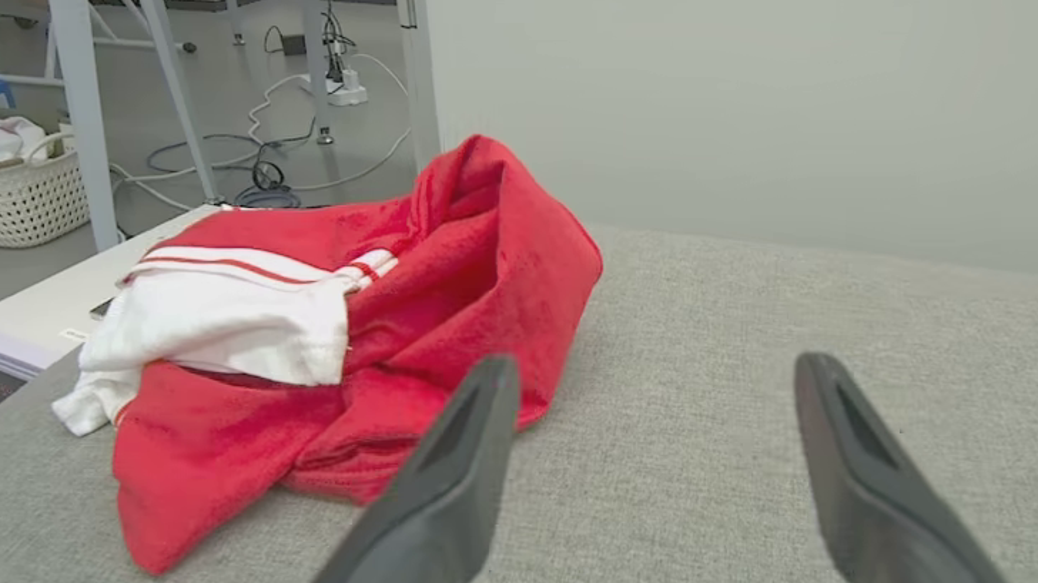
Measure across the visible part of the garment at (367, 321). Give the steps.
Actual size: about 19.1 cm
Edges: (115, 442), (578, 221)
Apparent size = sqrt((578 - 115)^2 + (442 - 221)^2) = 513 px
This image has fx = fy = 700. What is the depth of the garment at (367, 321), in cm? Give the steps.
Depth = focal length * actual size / apparent size = 700 * 19.1 / 513 = 26.1 cm
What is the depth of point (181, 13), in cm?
249.0
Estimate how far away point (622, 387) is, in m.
0.312
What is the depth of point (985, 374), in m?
0.330
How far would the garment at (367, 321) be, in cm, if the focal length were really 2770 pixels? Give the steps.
Depth = focal length * actual size / apparent size = 2770 * 19.1 / 513 = 103.1 cm
